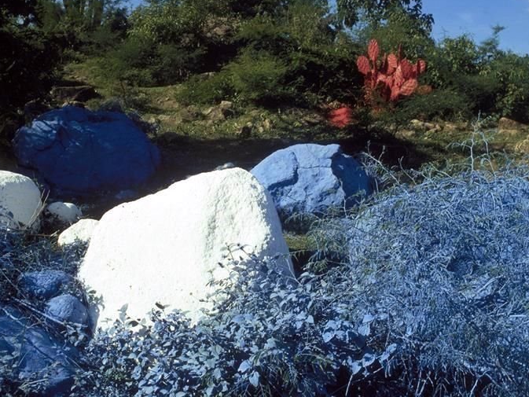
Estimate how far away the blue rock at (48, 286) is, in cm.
481.2
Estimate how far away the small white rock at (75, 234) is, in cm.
593.4
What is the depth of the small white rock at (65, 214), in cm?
682.4
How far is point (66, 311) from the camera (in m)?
4.543
